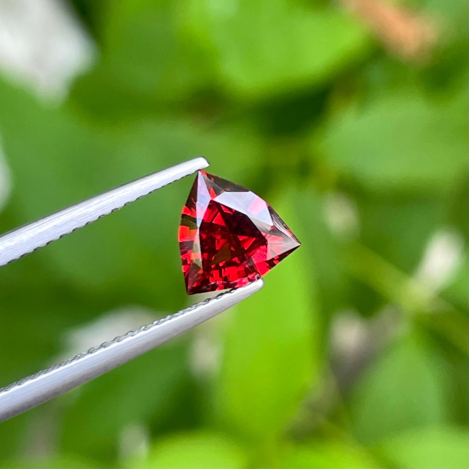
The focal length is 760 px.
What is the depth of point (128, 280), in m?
0.163
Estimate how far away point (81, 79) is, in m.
0.182
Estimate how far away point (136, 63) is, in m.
0.176
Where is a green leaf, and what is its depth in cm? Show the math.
Pixel: (270, 350)
Edge pixels: (247, 436), (287, 198)
Size in the image = sqrt((287 - 247)^2 + (436 - 198)^2) = 241 px
Actual size ≈ 4.5 cm
Distance from the camera = focal length * actual size / size in the image = 760 * 4.5 / 241 = 14.2 cm
